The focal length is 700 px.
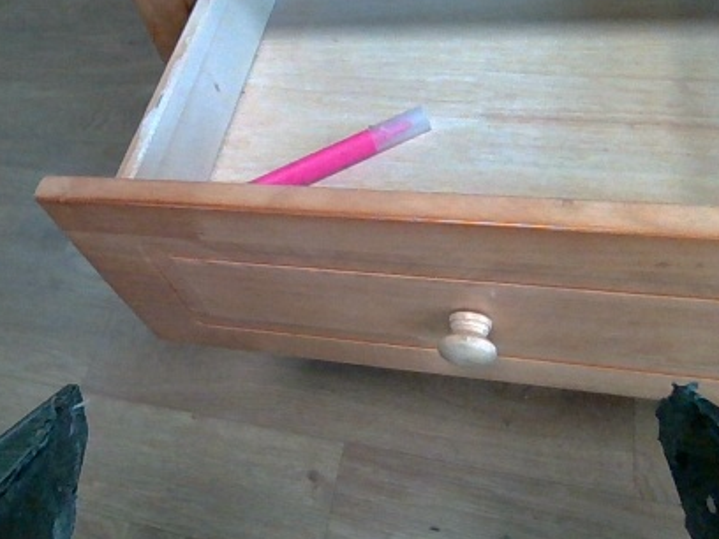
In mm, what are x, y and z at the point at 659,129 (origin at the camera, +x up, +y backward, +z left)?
(76, -391, -162)

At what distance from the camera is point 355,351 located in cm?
36.7

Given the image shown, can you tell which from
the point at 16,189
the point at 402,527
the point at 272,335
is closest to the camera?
the point at 272,335

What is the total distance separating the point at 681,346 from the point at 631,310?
0.036 metres

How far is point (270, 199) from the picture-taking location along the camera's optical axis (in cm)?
26.6

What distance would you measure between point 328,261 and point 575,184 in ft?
0.531

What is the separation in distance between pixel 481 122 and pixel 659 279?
18.0 cm

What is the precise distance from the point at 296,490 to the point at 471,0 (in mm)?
424

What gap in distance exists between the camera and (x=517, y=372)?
13.89 inches

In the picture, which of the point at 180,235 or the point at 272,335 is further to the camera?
the point at 272,335

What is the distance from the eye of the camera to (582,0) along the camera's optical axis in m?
0.447

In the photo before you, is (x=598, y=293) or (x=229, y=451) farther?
(x=229, y=451)

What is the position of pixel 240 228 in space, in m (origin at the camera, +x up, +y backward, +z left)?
(0.017, -0.280, 0.048)

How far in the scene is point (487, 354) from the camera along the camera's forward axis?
0.297 meters

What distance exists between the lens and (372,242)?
0.270 m

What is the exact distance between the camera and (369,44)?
0.457 meters

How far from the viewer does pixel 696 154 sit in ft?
1.246

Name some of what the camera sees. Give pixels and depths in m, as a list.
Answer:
- small round knob [467, 337]: 0.297 m
- open wooden drawer [319, 256]: 0.287 m
- pink marker [342, 148]: 0.406 m
